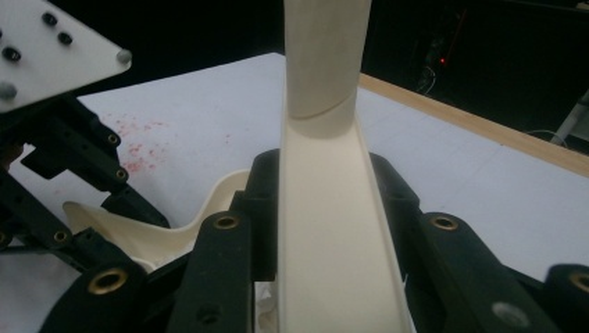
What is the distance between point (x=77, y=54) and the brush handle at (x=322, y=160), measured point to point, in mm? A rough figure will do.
111 mm.
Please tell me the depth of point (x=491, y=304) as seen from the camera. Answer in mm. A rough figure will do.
49 mm.
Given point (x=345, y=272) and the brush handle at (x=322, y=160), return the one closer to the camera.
Point (x=345, y=272).
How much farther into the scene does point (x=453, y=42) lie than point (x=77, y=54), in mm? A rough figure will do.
1539 mm.
